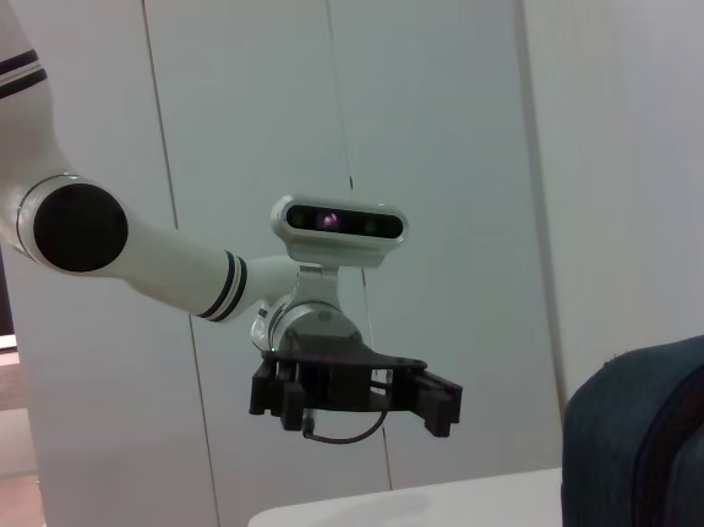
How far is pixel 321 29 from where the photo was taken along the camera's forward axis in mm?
1523

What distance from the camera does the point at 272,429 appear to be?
5.106 ft

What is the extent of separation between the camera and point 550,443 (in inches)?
59.61

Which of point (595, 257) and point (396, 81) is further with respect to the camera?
point (396, 81)

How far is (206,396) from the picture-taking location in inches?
62.12

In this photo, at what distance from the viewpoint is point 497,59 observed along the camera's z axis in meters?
1.487

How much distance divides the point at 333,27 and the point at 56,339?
2.840 feet

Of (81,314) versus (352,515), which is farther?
(81,314)

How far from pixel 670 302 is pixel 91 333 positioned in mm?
1137

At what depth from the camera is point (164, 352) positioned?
158.2 centimetres

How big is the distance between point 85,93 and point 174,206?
11.82 inches

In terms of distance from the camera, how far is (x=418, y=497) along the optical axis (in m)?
0.719

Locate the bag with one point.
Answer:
[664,453]

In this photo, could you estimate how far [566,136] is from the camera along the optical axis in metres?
1.300

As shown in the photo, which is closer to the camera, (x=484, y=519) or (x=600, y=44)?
(x=484, y=519)

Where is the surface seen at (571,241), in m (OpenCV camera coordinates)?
(0.394, -0.040, 1.330)

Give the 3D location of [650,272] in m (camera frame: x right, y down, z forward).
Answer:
(0.408, 0.012, 1.013)

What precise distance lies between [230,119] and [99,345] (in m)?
0.548
